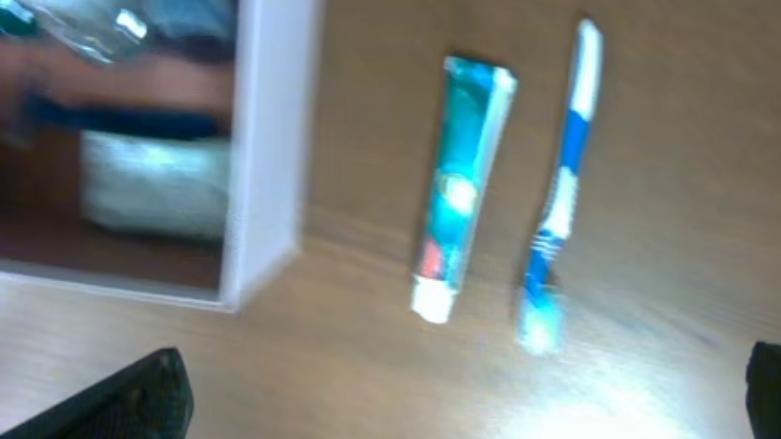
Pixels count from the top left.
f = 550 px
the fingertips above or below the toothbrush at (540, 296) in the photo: Below
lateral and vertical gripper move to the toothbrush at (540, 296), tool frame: Right by 5.0 centimeters, then down by 13.0 centimeters
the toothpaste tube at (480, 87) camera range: 30.6 centimeters
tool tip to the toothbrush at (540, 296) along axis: 19.8 centimeters
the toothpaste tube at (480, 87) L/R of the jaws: Right
